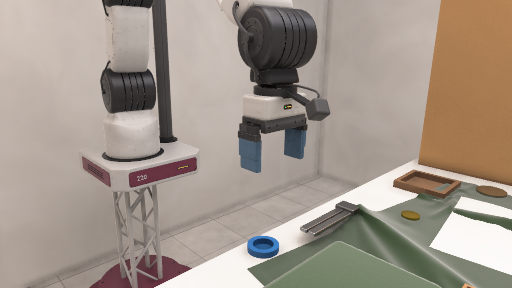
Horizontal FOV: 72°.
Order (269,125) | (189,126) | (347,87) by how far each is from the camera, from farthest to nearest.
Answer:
(347,87), (189,126), (269,125)

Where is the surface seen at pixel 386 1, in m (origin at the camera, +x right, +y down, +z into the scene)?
(0.887, -0.969, 2.390)

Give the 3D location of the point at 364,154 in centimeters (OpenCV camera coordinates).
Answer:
(83.9, 8.1, 271.6)

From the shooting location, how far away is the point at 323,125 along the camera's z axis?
2946mm

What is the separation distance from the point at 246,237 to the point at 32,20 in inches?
58.57

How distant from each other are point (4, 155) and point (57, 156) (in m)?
0.20

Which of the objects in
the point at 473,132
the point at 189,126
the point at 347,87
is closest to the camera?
the point at 473,132

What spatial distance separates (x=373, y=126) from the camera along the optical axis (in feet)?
8.60

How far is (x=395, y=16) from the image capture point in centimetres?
236.4

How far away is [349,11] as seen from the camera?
2.60 meters

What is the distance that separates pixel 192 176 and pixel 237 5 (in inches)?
66.55

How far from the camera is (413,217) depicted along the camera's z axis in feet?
2.31

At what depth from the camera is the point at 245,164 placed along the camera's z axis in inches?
21.75

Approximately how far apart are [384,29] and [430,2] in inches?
12.77

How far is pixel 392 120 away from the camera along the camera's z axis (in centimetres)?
250.7

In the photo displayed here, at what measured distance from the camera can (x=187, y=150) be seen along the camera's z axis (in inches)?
51.87

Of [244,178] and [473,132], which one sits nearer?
[473,132]

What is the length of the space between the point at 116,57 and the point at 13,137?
0.71 meters

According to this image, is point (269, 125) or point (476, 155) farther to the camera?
point (476, 155)

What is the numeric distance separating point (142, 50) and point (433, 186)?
940mm

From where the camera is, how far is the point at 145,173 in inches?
45.54

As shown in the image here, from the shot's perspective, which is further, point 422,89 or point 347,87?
point 347,87

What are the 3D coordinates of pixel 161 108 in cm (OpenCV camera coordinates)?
(-37.6, -14.1, 139.7)
